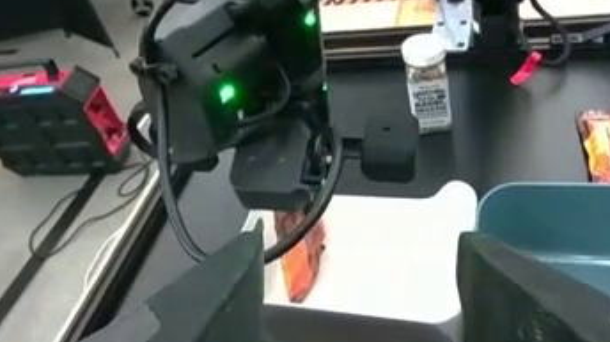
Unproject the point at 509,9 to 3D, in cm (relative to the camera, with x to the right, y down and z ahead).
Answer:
(24.9, -19.7, 68.9)

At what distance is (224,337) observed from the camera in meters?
0.076

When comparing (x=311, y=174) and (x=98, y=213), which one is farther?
(x=98, y=213)

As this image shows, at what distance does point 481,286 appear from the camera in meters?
0.093

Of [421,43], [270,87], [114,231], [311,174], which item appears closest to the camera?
[270,87]

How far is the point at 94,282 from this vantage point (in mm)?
602

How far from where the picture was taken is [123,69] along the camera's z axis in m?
2.716

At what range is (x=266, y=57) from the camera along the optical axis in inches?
13.52

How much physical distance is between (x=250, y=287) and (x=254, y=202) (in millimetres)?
295

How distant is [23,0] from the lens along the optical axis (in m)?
3.006

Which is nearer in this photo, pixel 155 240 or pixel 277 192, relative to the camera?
pixel 277 192

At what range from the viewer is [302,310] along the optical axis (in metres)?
0.439

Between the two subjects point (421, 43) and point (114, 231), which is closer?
point (421, 43)

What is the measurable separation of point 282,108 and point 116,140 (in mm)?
1854

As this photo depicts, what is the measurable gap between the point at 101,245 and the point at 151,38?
173.6cm

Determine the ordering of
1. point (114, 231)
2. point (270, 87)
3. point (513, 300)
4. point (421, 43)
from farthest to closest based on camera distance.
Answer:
point (114, 231)
point (421, 43)
point (270, 87)
point (513, 300)

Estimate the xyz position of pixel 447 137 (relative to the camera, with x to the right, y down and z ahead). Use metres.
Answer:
(0.162, -0.039, 0.651)

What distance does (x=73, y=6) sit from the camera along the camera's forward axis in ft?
9.331

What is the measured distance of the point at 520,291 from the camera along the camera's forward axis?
0.080 metres

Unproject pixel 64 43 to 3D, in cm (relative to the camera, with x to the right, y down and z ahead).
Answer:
(-129.1, -68.9, 306.7)

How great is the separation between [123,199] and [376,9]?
4.735 feet

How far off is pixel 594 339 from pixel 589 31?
712 millimetres

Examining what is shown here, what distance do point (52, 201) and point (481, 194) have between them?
6.323 feet
